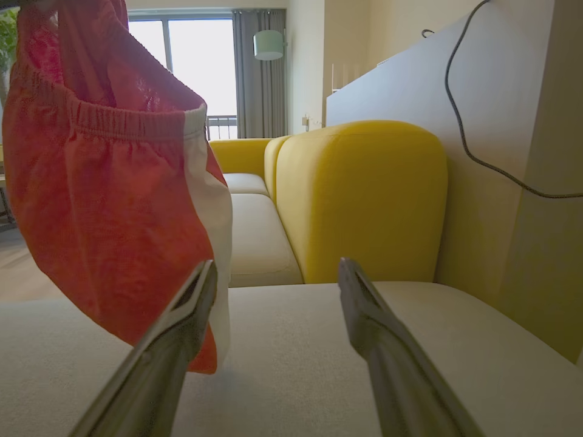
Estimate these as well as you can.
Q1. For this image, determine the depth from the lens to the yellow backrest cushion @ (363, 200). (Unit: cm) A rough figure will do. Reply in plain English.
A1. 68 centimeters from the camera.

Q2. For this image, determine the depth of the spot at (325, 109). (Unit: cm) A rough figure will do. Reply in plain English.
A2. The camera is 198 centimeters from the spot at (325, 109).

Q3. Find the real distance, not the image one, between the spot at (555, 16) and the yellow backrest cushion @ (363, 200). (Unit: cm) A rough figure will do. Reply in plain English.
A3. They're about 42 centimeters apart.

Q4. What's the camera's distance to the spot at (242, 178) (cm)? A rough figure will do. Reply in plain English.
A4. Its depth is about 245 centimeters.

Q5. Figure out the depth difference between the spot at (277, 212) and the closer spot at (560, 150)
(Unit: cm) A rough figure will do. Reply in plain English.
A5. About 89 centimeters.

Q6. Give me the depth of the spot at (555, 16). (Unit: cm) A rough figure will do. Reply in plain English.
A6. I'd say 48 centimeters.

